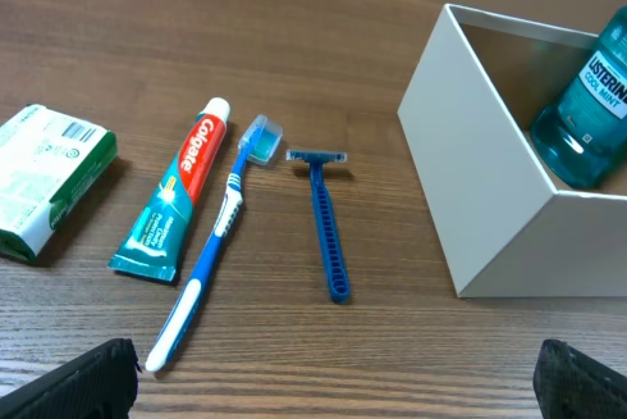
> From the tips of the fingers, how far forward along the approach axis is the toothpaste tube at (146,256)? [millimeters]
117 millimeters more.
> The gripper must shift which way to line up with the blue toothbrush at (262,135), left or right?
Left, that's it.
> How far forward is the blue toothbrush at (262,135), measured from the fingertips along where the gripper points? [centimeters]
22.2 centimeters from the fingertips.
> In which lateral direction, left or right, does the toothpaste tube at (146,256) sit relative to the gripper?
Left, no doubt.
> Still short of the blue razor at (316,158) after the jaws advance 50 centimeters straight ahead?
nope
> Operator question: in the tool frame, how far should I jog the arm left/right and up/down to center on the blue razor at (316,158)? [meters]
Move 0.016 meters left and 0.023 meters down.
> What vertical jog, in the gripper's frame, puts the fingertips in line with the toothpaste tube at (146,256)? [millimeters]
Shift 47 millimeters down.
